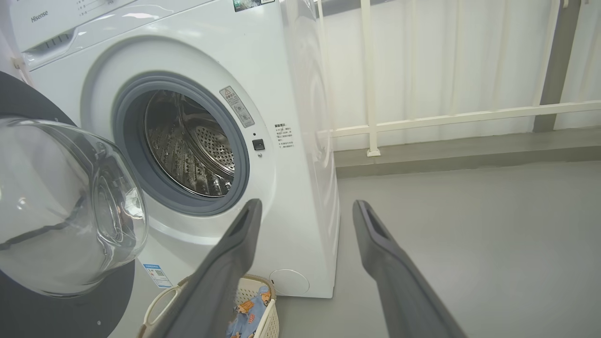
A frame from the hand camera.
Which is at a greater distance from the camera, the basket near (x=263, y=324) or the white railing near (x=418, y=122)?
The white railing is deeper.

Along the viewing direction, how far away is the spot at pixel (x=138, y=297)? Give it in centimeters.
Around 79.7 cm.

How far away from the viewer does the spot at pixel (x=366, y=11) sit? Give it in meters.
1.068 m or so.

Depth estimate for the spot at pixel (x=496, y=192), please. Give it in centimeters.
Somewhere near 94.6 cm.

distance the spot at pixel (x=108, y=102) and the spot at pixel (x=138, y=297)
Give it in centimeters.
About 66.6 cm, straight-line.

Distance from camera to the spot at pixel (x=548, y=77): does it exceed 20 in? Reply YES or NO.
YES

